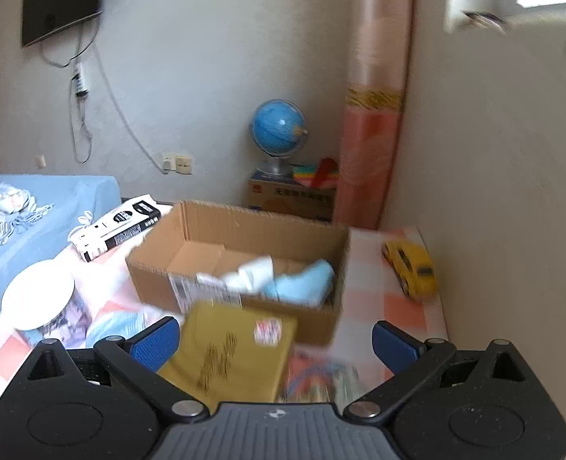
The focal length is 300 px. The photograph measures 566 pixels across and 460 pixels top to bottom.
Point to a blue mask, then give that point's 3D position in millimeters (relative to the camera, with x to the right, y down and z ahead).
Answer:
(307, 284), at (26, 57, 312)

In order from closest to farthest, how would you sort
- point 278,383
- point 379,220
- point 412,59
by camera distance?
point 278,383 → point 412,59 → point 379,220

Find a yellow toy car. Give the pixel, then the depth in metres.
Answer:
[410,268], 0.360 metres

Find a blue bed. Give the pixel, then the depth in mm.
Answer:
[25, 225], 597 mm

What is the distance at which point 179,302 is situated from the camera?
0.974ft

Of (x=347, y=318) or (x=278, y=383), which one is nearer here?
(x=278, y=383)

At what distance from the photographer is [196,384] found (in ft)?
0.61

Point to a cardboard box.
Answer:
(158,270)

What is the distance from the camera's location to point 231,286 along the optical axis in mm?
318

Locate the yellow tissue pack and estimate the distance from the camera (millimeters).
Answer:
(231,350), 215 millimeters

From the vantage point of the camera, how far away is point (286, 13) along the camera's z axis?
3.109 feet

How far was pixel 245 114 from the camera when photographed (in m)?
1.21

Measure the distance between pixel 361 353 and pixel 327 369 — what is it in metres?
0.05

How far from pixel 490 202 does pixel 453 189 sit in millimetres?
114

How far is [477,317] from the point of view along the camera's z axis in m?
0.25

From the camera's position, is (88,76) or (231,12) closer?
(231,12)

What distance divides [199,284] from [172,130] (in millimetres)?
1225

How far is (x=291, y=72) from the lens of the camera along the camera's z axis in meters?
1.08

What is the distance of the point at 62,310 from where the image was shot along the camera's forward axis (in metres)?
0.24

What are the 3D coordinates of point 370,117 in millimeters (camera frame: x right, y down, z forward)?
(231, -300, 737)

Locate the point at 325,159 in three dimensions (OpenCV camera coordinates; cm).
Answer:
(17.7, -29.7, 123.2)

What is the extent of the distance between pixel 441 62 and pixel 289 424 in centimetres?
59.0
